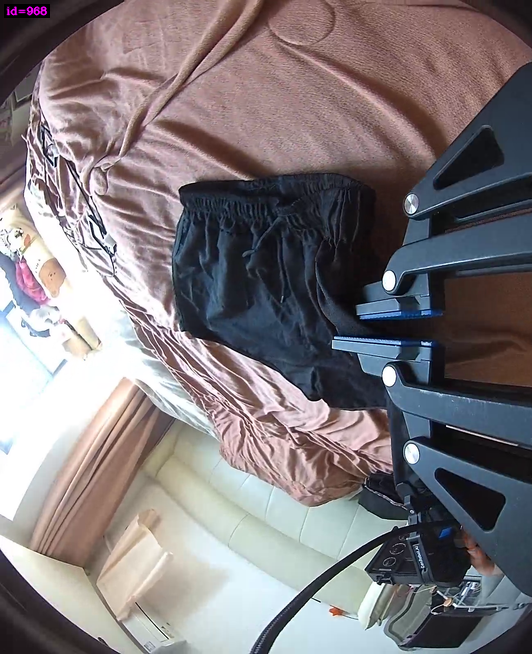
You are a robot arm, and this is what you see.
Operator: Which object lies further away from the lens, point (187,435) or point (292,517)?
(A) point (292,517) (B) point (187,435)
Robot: (B)
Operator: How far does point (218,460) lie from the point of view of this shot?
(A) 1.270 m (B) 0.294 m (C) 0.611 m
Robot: (A)
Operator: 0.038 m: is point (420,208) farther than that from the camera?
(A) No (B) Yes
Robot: (B)
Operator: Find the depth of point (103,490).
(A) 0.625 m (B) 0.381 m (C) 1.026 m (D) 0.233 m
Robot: (C)
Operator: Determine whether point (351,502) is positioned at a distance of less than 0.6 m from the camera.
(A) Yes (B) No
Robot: (B)
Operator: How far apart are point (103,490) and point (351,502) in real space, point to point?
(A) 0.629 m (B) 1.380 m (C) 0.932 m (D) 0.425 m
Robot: (B)
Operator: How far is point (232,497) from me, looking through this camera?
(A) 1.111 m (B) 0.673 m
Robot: (A)
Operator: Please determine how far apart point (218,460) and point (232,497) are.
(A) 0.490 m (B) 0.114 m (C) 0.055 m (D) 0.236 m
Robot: (D)
